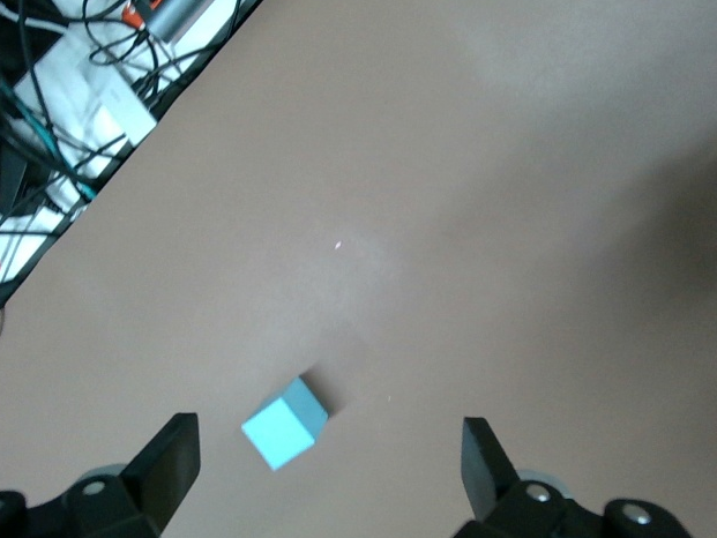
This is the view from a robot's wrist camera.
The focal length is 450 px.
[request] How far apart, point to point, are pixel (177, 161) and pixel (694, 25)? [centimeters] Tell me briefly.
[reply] Straight-line distance, pixel (177, 161) to pixel (694, 25): 53.3 centimetres.
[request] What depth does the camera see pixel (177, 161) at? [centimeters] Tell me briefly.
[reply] The z-distance from the camera to pixel (177, 161) is 51.1 centimetres.
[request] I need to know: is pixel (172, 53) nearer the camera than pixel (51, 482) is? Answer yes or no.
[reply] yes
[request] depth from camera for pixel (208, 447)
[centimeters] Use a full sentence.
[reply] From the look of it, pixel (208, 447) is 55.2 centimetres from the camera.
